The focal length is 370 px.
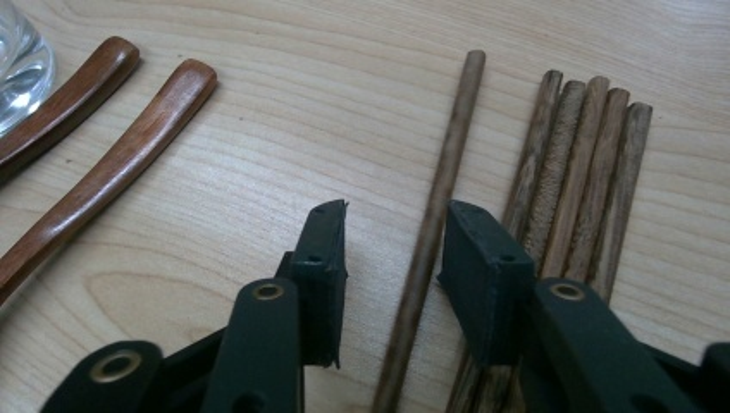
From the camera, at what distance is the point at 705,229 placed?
0.115 meters

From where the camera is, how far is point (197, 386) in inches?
2.37

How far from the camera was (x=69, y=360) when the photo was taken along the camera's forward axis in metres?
0.107

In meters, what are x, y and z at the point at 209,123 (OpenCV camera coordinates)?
(-0.057, -0.031, 0.139)

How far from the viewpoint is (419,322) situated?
10.7 centimetres

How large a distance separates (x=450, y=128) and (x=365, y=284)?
61mm

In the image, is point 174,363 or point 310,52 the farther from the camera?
point 310,52

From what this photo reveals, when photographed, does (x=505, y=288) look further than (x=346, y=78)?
No

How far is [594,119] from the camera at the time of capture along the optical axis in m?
0.124

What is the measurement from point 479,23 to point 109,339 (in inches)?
6.83

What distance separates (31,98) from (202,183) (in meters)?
0.079

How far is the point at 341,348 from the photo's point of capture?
0.348 ft

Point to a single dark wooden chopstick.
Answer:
[441, 195]

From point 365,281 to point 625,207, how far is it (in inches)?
3.21

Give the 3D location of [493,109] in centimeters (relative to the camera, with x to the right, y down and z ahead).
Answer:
(4.7, -3.6, 13.6)

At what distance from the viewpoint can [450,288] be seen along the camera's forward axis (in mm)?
105

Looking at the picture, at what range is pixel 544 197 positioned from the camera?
0.374ft

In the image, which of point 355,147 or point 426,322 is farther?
point 355,147
